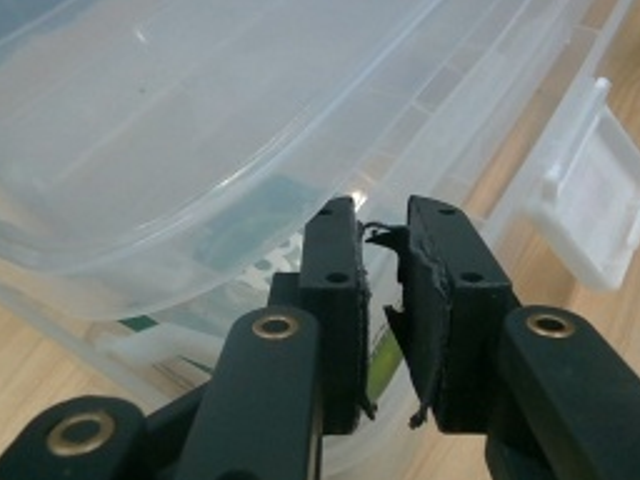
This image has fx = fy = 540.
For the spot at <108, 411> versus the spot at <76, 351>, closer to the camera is the spot at <108, 411>.
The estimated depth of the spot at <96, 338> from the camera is 282 millimeters.
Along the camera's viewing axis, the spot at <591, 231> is 211 millimeters out.
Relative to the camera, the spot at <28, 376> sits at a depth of 273 millimeters.
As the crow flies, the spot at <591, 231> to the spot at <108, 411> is 200 millimeters.
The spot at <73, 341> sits 284 millimeters from the camera.
